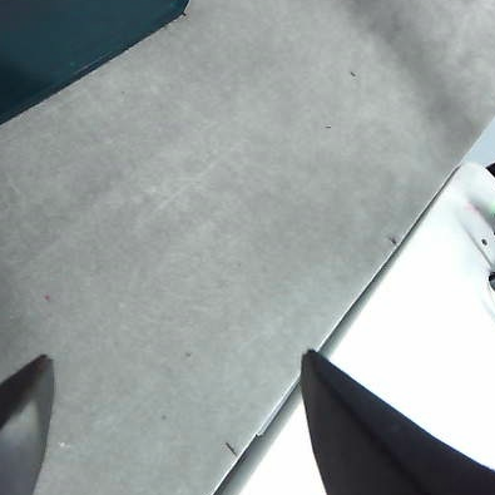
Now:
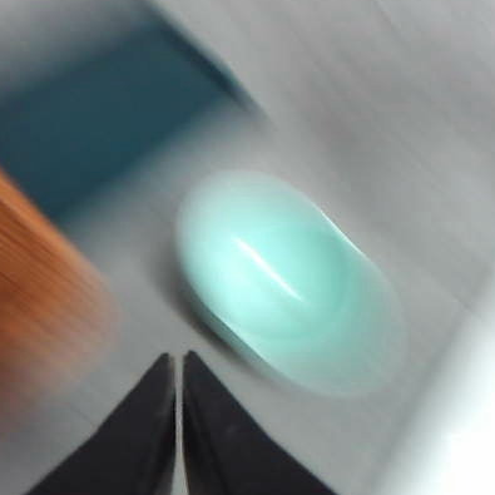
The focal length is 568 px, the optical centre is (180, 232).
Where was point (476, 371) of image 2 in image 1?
[385, 291]
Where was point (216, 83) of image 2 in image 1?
out of view
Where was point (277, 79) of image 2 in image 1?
out of view
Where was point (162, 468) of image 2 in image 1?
on the gripper
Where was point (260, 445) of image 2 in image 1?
on the gripper
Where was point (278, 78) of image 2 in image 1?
out of view
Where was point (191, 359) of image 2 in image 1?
on the gripper
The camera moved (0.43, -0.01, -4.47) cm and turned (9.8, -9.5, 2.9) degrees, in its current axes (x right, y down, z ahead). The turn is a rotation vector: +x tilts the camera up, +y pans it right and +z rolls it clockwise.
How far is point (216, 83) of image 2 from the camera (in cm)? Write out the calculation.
Same point in image 1: out of view, so can't triangulate
Estimated depth ≈ 53.6 cm
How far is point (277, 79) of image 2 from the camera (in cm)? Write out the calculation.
Same point in image 1: out of view, so can't triangulate
Estimated depth ≈ 56.4 cm
